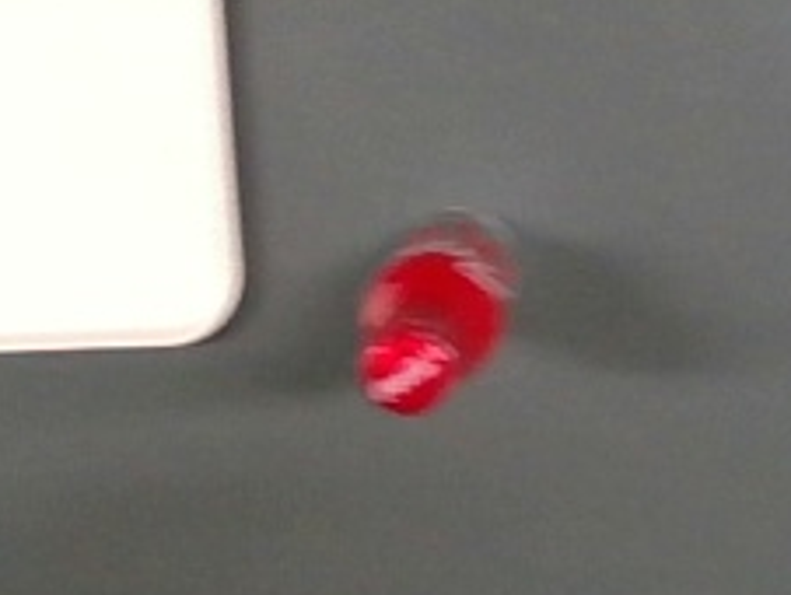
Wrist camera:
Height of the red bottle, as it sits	18.2 cm
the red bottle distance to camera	46.3 cm
